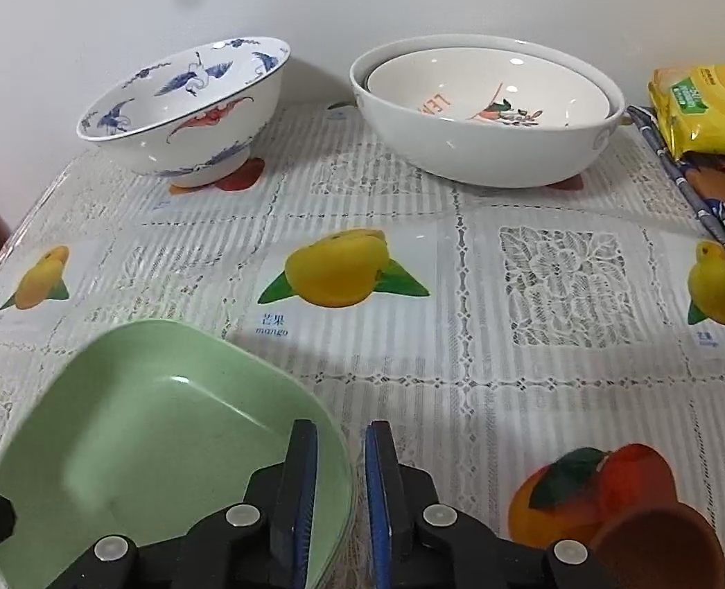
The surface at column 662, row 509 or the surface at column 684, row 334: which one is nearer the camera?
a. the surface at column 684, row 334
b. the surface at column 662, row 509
b. the surface at column 662, row 509
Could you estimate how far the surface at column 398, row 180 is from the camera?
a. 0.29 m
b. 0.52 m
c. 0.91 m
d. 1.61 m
a. 0.29 m
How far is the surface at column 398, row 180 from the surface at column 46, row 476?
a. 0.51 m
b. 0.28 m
b. 0.28 m
